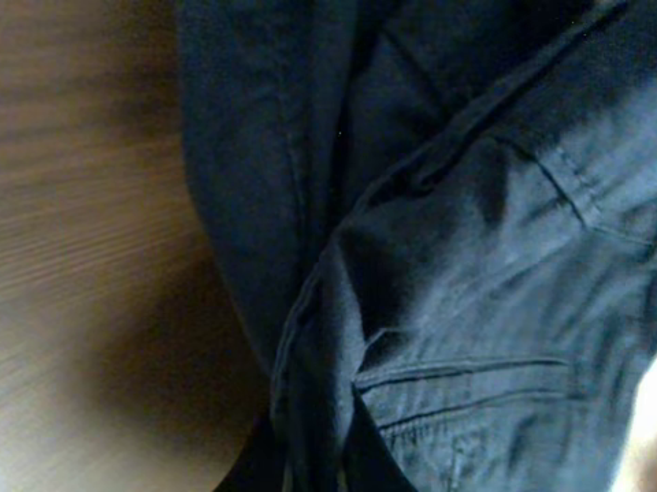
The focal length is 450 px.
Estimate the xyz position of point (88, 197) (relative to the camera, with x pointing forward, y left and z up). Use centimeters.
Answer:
(9.8, 5.4, 1.1)

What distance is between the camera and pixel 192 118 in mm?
97

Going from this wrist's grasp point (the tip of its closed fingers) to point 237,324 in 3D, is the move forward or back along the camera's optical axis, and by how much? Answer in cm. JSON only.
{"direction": "forward", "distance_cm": 3.4}

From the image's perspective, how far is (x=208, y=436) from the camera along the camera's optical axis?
0.137 metres

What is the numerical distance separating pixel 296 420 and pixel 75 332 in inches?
2.55

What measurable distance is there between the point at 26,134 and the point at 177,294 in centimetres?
5.0

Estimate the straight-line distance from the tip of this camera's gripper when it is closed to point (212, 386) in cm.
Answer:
4.9

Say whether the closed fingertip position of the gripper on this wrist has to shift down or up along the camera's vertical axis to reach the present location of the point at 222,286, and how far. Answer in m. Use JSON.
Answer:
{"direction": "up", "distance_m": 0.023}

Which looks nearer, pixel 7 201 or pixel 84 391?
pixel 7 201

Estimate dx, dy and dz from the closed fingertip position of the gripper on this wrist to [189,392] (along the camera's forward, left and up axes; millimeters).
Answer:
(33, 38, -9)

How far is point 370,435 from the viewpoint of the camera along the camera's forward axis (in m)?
0.069

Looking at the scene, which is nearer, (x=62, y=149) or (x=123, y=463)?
(x=62, y=149)

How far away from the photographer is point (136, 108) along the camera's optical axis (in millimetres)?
98

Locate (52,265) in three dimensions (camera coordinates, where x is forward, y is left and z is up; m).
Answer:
(0.099, 0.062, -0.004)

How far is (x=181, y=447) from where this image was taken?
0.132 meters

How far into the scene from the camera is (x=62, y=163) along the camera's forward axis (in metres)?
0.094

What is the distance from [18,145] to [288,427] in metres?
0.077

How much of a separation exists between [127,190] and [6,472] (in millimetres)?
77

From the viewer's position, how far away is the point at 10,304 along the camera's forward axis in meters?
0.097

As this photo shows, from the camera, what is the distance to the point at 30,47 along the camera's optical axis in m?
0.085

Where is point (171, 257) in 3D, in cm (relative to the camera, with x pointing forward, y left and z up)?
(11.3, 4.0, -0.3)

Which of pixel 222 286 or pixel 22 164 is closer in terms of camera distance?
pixel 22 164

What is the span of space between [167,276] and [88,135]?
0.126 ft

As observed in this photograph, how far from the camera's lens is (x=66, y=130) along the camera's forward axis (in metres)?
0.092

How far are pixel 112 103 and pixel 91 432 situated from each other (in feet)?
0.279
